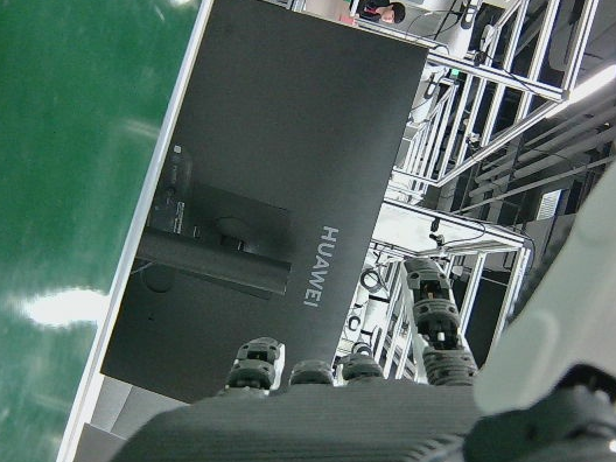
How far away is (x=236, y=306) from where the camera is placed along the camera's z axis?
68.3cm

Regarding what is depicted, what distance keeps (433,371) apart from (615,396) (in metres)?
0.10

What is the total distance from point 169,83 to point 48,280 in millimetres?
102

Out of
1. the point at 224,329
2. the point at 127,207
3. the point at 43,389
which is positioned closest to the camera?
the point at 43,389

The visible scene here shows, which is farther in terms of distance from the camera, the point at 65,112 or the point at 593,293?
the point at 65,112

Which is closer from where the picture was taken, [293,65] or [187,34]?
[187,34]

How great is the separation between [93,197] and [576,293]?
0.558 feet

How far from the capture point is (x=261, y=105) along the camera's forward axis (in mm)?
607

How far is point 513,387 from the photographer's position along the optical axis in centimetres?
7.4

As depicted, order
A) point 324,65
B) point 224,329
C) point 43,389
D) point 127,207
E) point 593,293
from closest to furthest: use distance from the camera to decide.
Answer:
point 593,293 → point 43,389 → point 127,207 → point 324,65 → point 224,329

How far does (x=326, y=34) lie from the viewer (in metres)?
0.58

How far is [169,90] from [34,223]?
3.94 inches

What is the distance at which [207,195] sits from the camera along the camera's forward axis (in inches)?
25.45

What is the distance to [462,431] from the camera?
0.276 feet

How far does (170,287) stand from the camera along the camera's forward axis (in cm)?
69.0

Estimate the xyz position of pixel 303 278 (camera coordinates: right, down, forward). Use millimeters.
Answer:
(-5, 57, 656)

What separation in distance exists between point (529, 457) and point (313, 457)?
0.03m

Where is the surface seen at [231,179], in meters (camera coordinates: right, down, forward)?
(-0.089, -0.060, 0.635)

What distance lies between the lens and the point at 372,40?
22.46 inches

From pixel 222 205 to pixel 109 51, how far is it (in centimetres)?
47.2

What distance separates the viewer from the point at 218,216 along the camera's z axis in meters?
0.65

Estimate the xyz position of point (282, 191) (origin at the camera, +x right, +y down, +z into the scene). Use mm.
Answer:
(-29, -45, 629)
